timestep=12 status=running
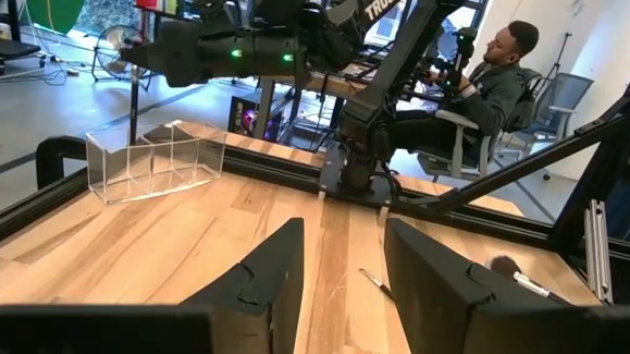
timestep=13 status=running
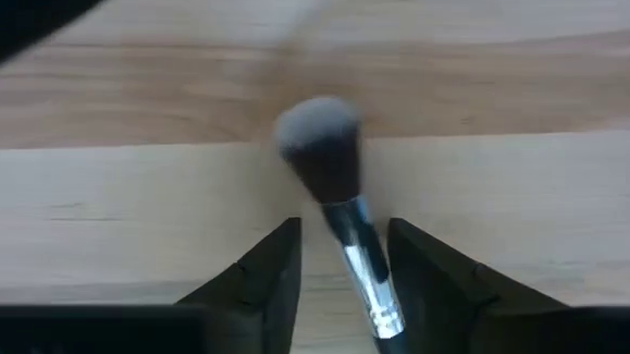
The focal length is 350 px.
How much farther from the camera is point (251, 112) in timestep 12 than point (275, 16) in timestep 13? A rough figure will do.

2301 mm

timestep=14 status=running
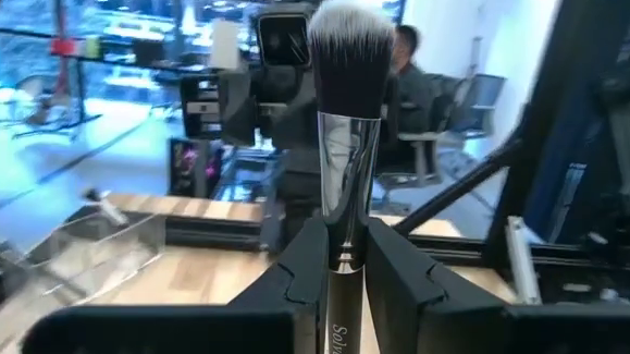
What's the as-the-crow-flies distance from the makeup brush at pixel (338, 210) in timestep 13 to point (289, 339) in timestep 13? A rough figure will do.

About 38 mm

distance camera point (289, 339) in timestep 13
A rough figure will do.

About 87 mm

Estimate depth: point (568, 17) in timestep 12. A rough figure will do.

About 3289 mm

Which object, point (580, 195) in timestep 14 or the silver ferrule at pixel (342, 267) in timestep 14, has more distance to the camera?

Point (580, 195) in timestep 14

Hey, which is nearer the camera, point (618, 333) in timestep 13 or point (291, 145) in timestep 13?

Point (618, 333) in timestep 13

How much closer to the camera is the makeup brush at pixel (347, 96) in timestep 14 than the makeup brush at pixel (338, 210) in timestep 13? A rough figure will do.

24 mm

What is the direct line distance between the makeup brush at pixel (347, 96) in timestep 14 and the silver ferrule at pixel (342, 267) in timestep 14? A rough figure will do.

About 46 mm

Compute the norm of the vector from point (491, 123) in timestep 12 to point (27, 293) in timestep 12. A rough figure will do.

About 1996 mm

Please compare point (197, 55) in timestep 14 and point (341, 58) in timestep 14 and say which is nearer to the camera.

Point (341, 58) in timestep 14

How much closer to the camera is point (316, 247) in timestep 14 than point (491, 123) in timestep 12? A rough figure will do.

1780 mm

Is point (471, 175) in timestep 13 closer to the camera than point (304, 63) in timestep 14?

Yes

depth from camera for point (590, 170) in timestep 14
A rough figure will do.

About 2231 mm

